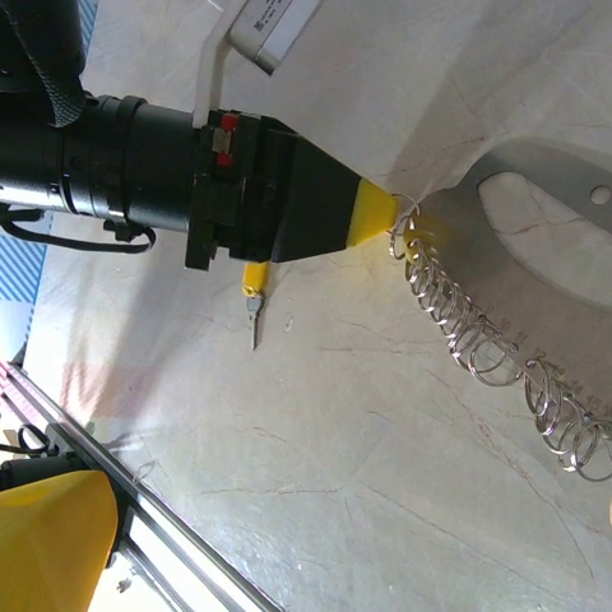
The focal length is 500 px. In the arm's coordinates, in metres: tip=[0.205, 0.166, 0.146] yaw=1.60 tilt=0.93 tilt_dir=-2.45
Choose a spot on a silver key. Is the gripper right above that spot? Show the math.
Silver key: pixel (255, 300)
Where the gripper would land: (585, 455)
Error right in the picture ~ -0.204 m
Error up in the picture ~ 0.098 m
Picture right, in the arm's axes = (cos(yaw), sin(yaw)) = (cos(1.60), sin(1.60)) = (-0.029, 1.000)
Picture up, in the arm's axes = (-sin(yaw), cos(yaw)) = (-1.000, -0.029)
Move = error right * picture right + error up * picture up = -0.204 * (-0.029, 1.000) + 0.098 * (-1.000, -0.029) = (-0.092, -0.207) m
New position = tip + move = (0.205, 0.166) + (-0.092, -0.207) = (0.113, -0.041) m
Distance to move = sqrt((-0.092)**2 + (-0.207)**2) = 0.227 m
Lined up (within 0.02 m)? 0.227 >= 0.02, so no
